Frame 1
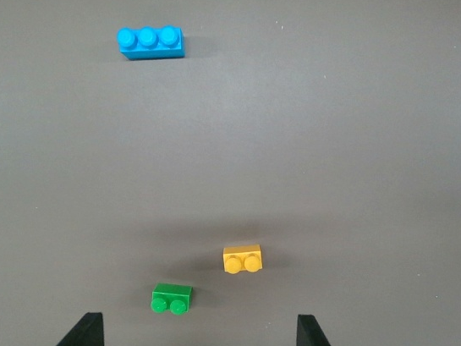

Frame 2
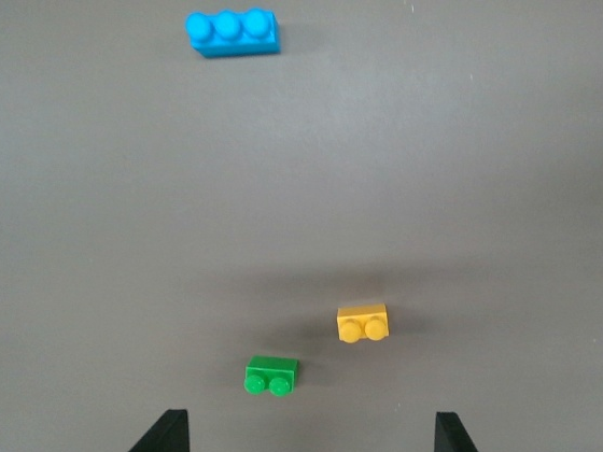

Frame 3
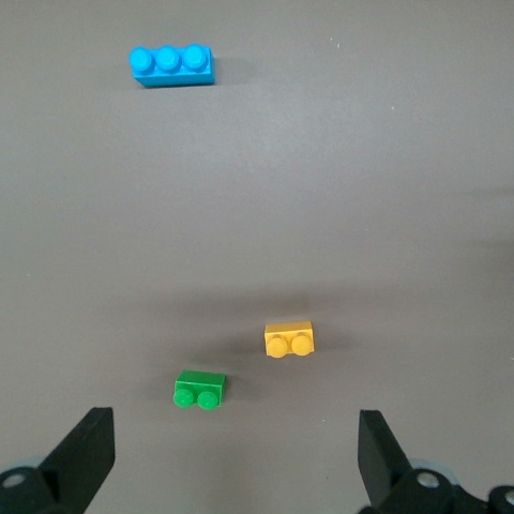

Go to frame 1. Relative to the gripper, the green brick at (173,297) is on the left.
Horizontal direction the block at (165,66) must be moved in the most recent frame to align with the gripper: right.
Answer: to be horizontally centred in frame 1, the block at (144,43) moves right.
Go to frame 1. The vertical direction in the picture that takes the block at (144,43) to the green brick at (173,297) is down.
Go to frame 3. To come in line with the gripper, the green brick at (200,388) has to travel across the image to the right.
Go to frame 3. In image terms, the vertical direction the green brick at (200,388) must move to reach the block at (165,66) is up.
